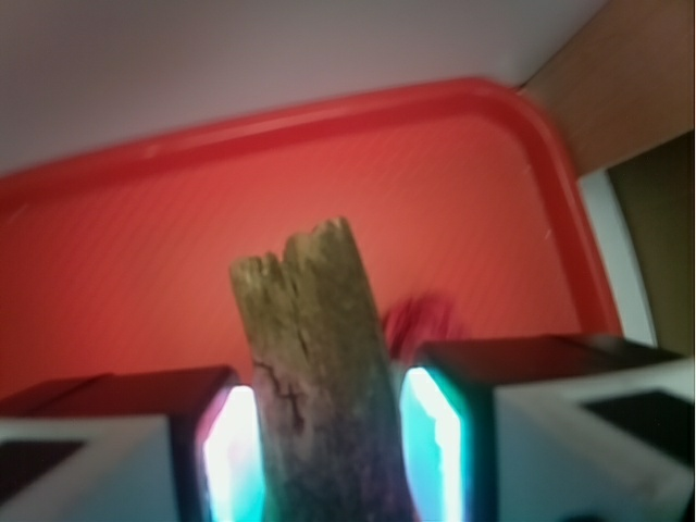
What is the true 3D distance from the point at (563,277) to the point at (462,296)?
a: 2.8 in
b: 1.6 in
c: 4.9 in
d: 8.5 in
a
Which lies at a shorter distance from the camera: the point at (156,360) or the point at (563,277)?
a: the point at (156,360)
b: the point at (563,277)
a
Length of the straight line joining the point at (349,139) and the point at (327,207)?
a: 0.3 in
b: 0.5 in
c: 0.9 in
d: 1.8 in
d
6 in — is the point at (462,296) closer than that to the camera?
a: Yes
b: No
b
Tell me the distance from the camera to the point at (641,168).
a: 8.2 in
b: 1.6 in
c: 2.8 in
d: 4.8 in
a
